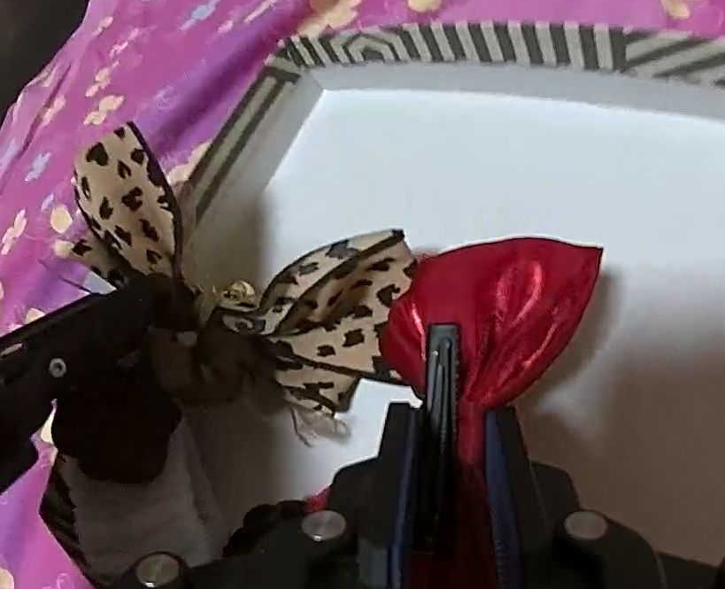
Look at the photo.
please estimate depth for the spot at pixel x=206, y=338 Close to 6.6 inches.
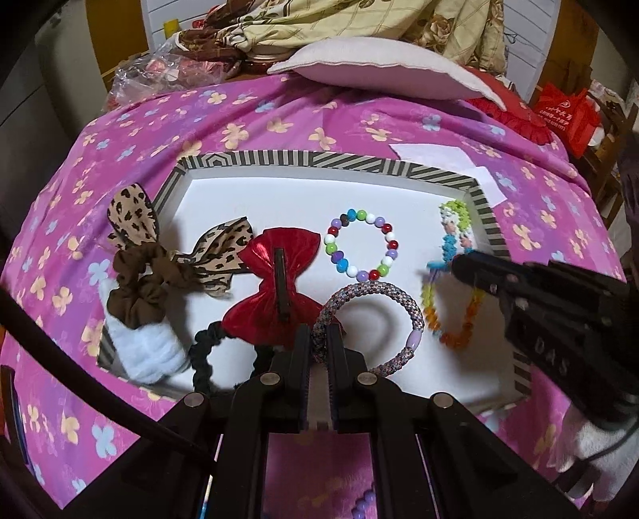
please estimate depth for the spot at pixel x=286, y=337 Close to 6.2 inches.
